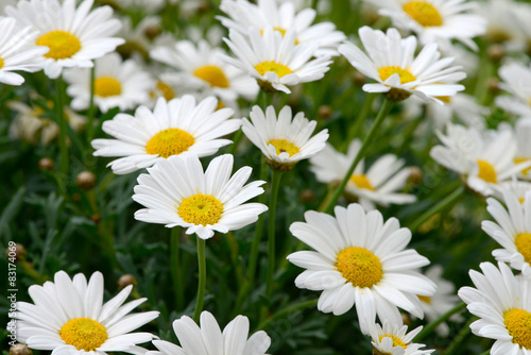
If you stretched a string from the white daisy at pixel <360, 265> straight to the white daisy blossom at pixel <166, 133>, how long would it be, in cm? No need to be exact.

It comes to 7 cm.

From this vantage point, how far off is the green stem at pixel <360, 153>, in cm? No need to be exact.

It's 27 cm away.

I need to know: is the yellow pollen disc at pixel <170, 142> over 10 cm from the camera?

yes

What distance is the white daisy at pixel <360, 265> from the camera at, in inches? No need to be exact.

That's 10 in.

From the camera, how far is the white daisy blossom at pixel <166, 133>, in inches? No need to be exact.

11 in or so.

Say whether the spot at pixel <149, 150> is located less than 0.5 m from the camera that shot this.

yes

